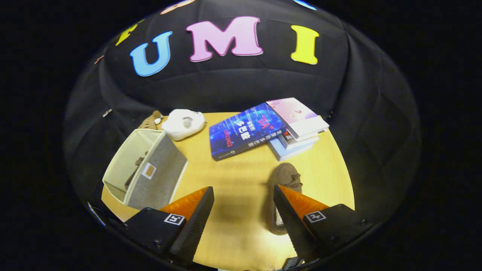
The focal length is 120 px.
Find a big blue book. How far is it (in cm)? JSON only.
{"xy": [245, 131], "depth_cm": 42.2}
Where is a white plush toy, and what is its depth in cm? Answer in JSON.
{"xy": [185, 122], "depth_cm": 44.0}
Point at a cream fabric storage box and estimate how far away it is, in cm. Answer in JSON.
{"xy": [149, 192], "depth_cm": 22.6}
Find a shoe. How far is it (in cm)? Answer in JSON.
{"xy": [285, 175], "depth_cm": 28.9}
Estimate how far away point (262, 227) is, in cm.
23.9
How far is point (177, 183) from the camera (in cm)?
35.9
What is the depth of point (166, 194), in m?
0.293
